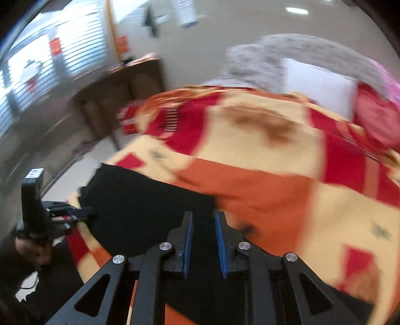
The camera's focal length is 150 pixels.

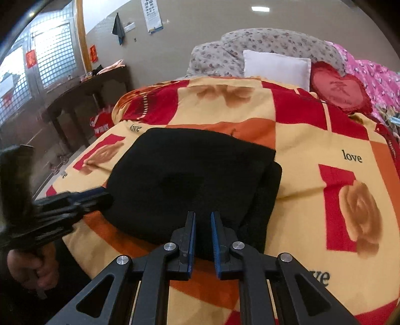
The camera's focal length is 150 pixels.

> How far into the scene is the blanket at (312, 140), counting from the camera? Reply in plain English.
I'd estimate 0.235 m.
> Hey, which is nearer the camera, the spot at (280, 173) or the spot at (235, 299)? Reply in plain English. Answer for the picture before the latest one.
The spot at (235, 299) is in front.
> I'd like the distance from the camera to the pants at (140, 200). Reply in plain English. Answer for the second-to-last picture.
Around 0.247 m.
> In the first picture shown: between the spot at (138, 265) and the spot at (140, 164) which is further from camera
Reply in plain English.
The spot at (140, 164) is further away.
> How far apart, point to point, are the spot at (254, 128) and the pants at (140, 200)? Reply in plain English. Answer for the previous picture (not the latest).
That's roughly 0.256 m.
